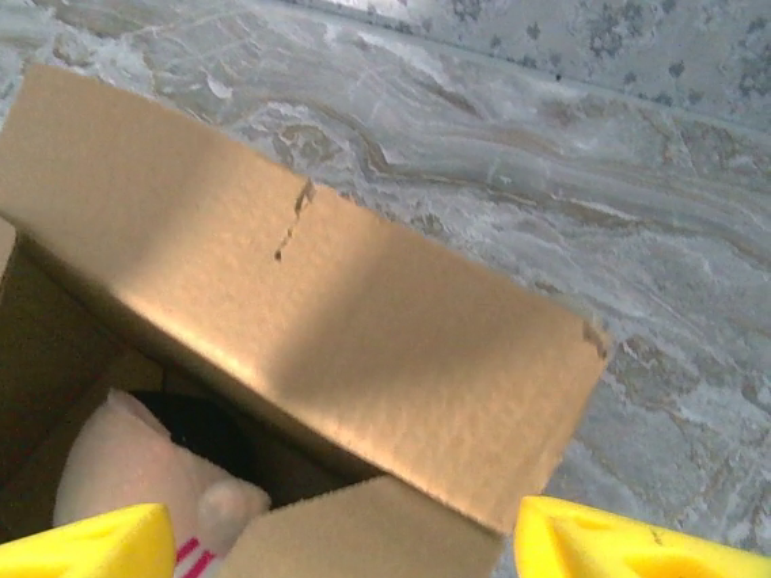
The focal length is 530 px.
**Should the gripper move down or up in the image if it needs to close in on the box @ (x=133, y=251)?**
Up.

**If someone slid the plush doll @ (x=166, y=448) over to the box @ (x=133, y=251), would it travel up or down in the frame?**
Up.

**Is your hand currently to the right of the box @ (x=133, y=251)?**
Yep.

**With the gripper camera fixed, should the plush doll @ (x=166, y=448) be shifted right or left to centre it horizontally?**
Right.

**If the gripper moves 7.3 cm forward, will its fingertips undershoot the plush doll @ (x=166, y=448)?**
Yep.

